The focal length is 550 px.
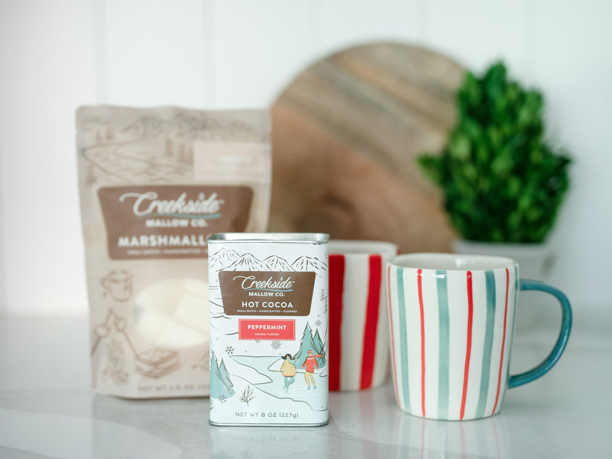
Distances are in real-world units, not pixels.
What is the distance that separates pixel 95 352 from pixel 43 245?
1.40ft

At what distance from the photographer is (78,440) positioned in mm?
472

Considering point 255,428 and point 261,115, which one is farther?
point 261,115

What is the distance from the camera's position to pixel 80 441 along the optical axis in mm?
471

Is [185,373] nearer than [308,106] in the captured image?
Yes

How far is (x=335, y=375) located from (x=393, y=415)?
89 millimetres

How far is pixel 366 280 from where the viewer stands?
0.58 m

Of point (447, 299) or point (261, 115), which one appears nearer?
point (447, 299)

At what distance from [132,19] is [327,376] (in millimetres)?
684

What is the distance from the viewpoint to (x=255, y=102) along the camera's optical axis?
90 cm

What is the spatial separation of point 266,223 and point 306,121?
0.32m

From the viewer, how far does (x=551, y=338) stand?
2.52 feet

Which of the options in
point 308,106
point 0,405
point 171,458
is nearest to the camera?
point 171,458

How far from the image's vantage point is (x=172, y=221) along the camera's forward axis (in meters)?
0.57

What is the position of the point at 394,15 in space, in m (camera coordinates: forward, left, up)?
(0.90, -0.15, 0.35)

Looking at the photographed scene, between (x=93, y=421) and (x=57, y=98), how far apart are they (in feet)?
1.92

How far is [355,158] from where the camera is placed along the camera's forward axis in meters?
0.89

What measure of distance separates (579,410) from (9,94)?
0.93m

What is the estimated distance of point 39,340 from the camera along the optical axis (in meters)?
0.78

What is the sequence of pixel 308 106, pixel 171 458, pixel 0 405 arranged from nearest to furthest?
pixel 171 458
pixel 0 405
pixel 308 106

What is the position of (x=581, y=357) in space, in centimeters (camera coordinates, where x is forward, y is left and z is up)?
(70, -36, -17)

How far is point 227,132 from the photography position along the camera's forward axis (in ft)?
1.93

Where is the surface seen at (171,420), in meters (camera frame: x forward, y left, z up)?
(0.51, 0.13, -0.18)
